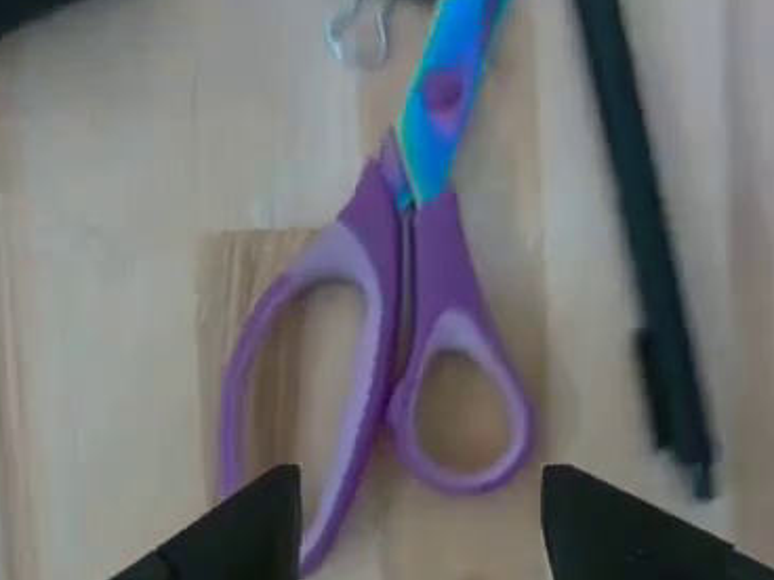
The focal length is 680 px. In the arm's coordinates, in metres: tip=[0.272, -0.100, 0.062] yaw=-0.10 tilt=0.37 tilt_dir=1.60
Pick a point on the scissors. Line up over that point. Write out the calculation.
Scissors: pixel (400, 213)
Where the gripper would land: (415, 458)
Gap right in the image ≈ -0.004 m
Gap up in the image ≈ 0.059 m
Image right, in the arm's axes = (cos(yaw), sin(yaw)) = (cos(-0.10), sin(-0.10)) = (0.995, -0.100)
Image up, in the arm's axes = (-sin(yaw), cos(yaw)) = (0.100, 0.995)
Move = gap right × image right + gap up × image up = -0.004 × (0.995, -0.100) + 0.059 × (0.100, 0.995) = (0.002, 0.059) m
Goal = tip + move = (0.272, -0.100) + (0.002, 0.059) = (0.274, -0.041) m
Length of the move = √(0.002² + 0.059²) = 0.059 m
Lined up already (within 0.02 m)? 0.059 ≥ 0.02, so no
